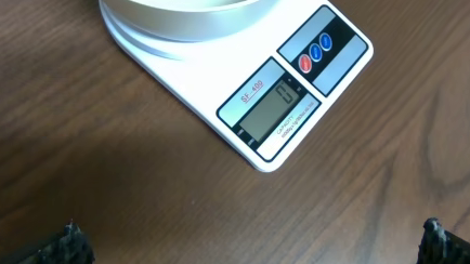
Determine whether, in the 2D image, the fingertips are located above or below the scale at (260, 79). below
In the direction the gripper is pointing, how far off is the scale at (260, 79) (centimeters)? around 19.0 centimeters
